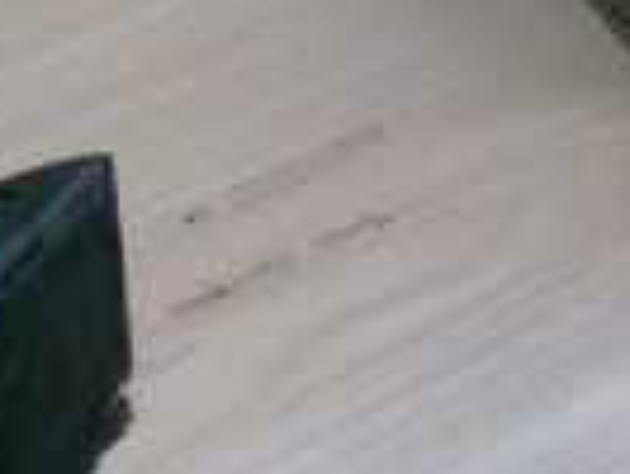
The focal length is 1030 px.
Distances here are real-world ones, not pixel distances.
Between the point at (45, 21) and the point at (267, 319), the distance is 5.9 in.
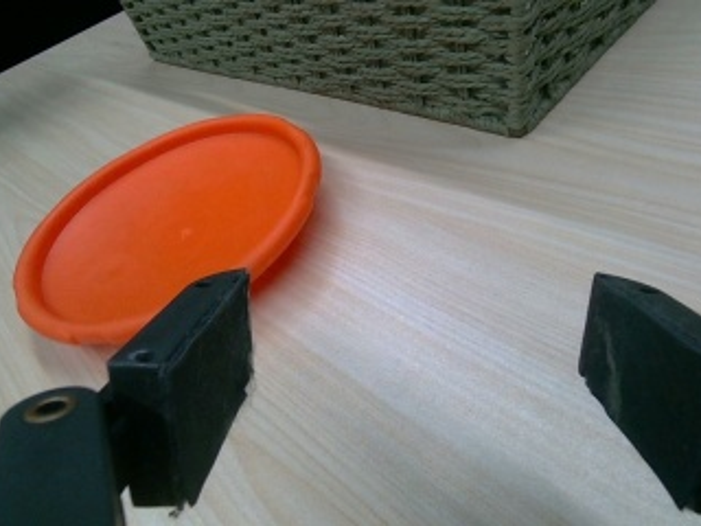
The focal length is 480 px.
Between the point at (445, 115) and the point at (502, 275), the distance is 4.3 in.
